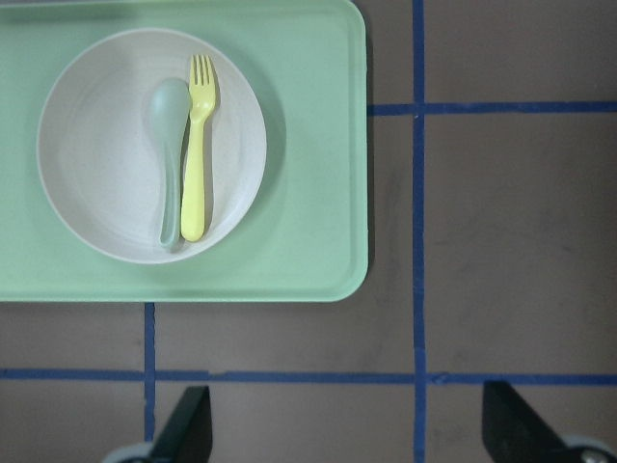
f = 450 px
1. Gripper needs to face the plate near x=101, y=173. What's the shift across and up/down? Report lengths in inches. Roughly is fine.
Shift 8 inches to the left and 3 inches up.
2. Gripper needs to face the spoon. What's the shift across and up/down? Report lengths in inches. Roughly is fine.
Shift 6 inches to the left and 6 inches up.
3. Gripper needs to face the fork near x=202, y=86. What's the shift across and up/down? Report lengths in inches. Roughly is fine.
Shift 4 inches to the left and 6 inches up.
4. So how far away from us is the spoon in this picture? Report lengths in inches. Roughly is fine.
Estimated at 16 inches.
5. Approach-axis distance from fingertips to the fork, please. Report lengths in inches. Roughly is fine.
Roughly 10 inches.
